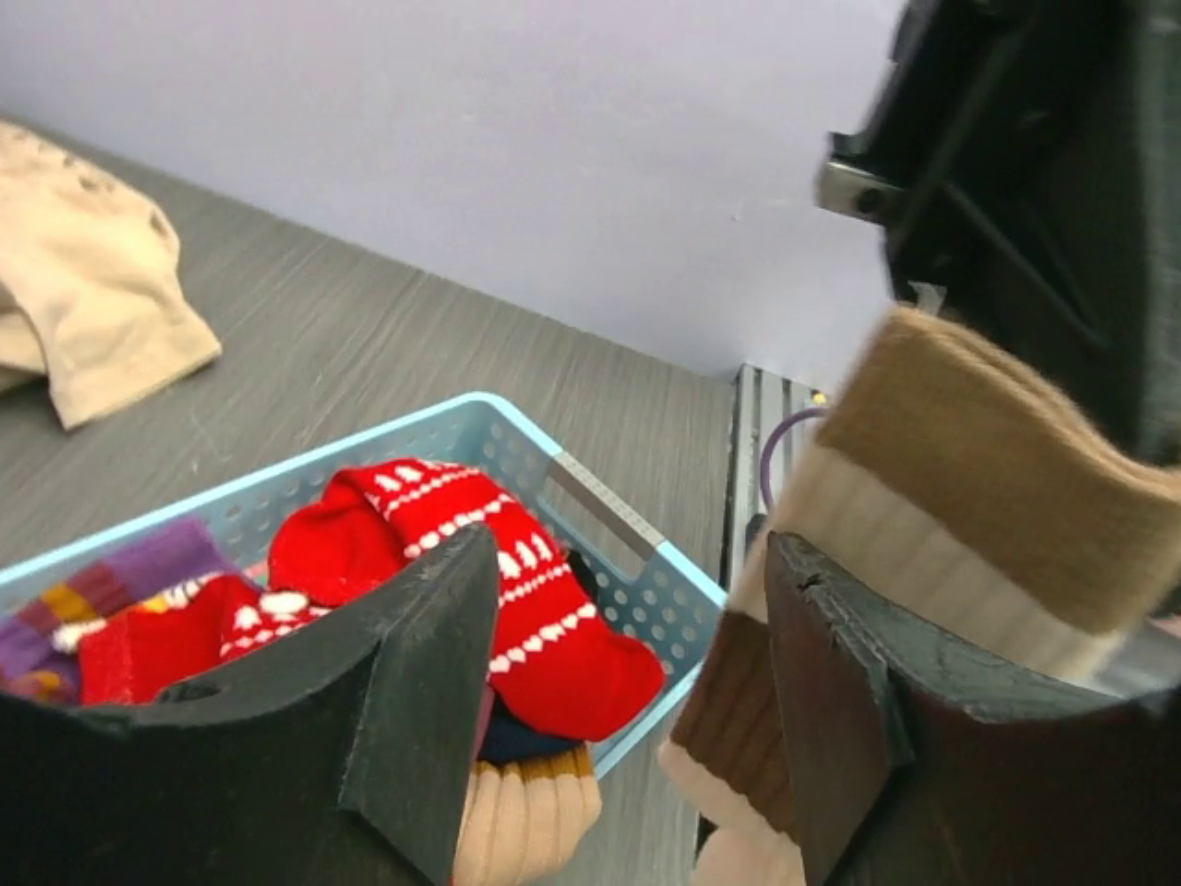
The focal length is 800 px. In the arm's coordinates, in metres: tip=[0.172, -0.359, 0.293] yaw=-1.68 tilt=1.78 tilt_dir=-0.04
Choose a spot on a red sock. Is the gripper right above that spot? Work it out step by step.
Red sock: at (334, 554)
Where the gripper would land: below the picture
Offset right in the picture ≈ -0.084 m
Offset up in the picture ≈ 0.143 m
Picture right, in the arm's axes = (cos(yaw), sin(yaw)) = (cos(-1.68), sin(-1.68)) = (-0.109, -0.994)
Picture up, in the arm's axes = (-sin(yaw), cos(yaw)) = (0.994, -0.109)
Move = offset right · picture right + offset up · picture up = -0.084 · (-0.109, -0.994) + 0.143 · (0.994, -0.109) = (0.151, 0.068) m
Goal = tip + move = (0.172, -0.359) + (0.151, 0.068) = (0.323, -0.291) m
Length of the move = √(0.151² + 0.068²) = 0.166 m
Lined up (within 0.02 m)? 0.166 ≥ 0.02, so no
